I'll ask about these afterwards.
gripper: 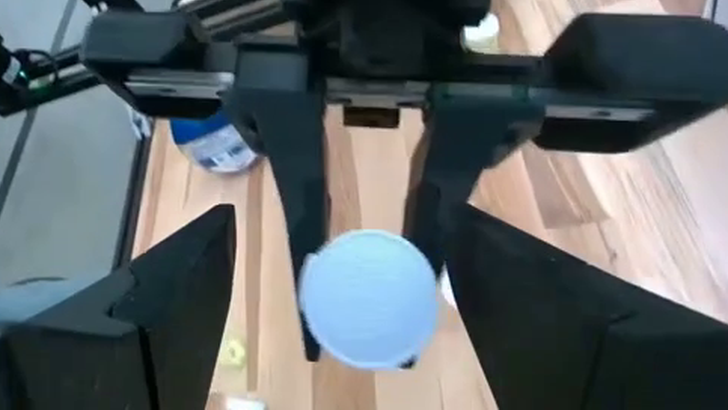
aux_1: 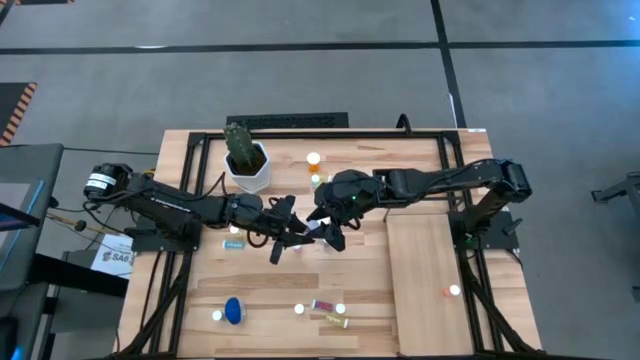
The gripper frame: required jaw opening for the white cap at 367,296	0.027m
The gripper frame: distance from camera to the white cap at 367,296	0.098m
